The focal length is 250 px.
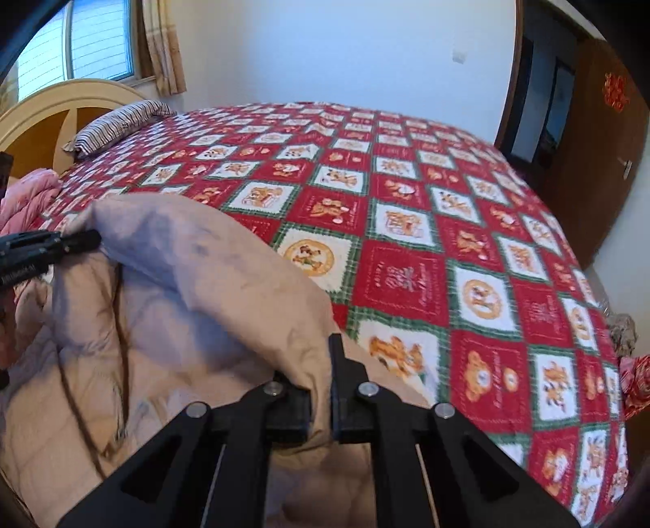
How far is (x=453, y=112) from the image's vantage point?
1.32 metres

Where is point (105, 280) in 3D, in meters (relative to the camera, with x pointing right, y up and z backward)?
(-0.180, -0.003, -0.155)

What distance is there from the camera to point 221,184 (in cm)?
36.2

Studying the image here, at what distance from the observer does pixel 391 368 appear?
17.9 centimetres

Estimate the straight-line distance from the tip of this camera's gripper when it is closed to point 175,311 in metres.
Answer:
0.11

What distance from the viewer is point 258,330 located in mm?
97

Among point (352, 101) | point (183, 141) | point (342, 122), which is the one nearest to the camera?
point (183, 141)

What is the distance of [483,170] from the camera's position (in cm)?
45.0

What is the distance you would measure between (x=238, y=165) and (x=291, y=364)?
0.42m

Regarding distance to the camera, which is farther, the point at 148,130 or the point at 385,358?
the point at 148,130

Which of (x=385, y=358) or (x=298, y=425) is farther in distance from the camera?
(x=385, y=358)

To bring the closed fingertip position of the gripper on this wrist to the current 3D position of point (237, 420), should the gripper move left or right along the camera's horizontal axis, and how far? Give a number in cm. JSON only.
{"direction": "left", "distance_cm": 2.4}

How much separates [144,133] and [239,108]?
18.42 inches

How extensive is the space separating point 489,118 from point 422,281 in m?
1.96

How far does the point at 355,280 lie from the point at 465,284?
4.81 inches

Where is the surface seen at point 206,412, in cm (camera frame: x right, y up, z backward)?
(-3.4, -4.2, -6.3)

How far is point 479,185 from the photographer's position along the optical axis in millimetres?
392

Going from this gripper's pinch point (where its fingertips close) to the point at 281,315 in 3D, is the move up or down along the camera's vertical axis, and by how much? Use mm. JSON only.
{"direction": "up", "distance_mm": 20}

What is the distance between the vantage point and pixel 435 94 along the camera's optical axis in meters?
1.26

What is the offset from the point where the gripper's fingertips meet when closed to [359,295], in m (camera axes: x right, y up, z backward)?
(0.037, 0.020, -0.096)

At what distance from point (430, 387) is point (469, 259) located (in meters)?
0.17

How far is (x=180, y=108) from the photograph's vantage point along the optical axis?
1338 mm

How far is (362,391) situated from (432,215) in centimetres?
30.7

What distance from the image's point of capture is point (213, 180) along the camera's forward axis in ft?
1.24

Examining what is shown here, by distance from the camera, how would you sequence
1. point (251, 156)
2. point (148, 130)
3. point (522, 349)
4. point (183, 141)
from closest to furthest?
point (522, 349) < point (251, 156) < point (183, 141) < point (148, 130)

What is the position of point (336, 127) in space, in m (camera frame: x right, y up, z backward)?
(0.053, 0.420, -0.608)

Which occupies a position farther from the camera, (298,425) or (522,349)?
(522,349)
